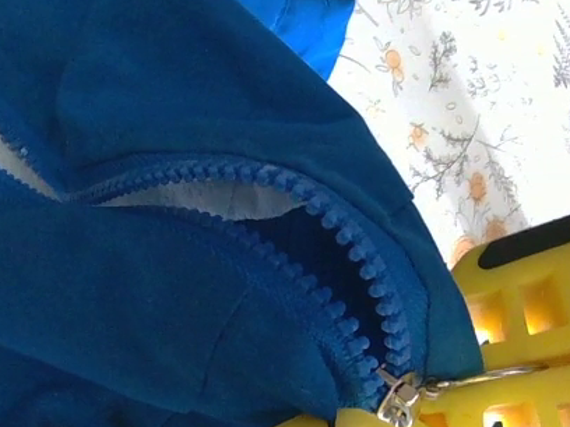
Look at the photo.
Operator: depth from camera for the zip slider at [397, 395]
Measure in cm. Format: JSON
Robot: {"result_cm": 9.8}
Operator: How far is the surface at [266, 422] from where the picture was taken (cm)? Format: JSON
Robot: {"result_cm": 10.2}
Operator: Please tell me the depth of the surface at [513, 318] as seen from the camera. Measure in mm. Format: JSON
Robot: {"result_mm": 103}
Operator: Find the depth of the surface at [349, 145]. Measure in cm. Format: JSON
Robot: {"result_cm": 11.5}
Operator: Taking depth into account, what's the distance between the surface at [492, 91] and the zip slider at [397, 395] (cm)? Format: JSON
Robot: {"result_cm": 34.9}
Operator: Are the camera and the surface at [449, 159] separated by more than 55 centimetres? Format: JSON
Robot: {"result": false}
